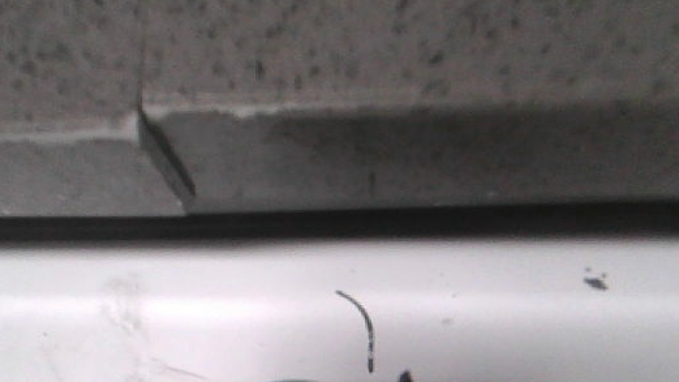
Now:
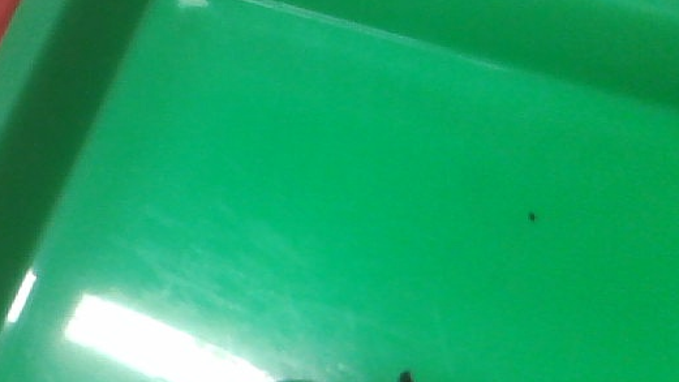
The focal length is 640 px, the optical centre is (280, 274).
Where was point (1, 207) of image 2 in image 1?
out of view
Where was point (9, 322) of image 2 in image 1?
out of view
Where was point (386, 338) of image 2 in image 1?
out of view
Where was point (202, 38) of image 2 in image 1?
out of view
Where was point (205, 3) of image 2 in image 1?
out of view
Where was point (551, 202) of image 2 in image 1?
out of view
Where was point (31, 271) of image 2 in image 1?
out of view
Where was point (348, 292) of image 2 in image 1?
out of view
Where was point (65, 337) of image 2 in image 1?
out of view
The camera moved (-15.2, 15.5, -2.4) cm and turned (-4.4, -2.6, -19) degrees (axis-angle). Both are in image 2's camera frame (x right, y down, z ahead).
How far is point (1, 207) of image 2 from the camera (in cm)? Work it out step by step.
In image 1: out of view, so can't triangulate
Depth by eye ≈ 19.3 cm
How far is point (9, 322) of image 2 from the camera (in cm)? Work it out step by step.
In image 1: out of view, so can't triangulate
Depth by eye ≈ 20.0 cm
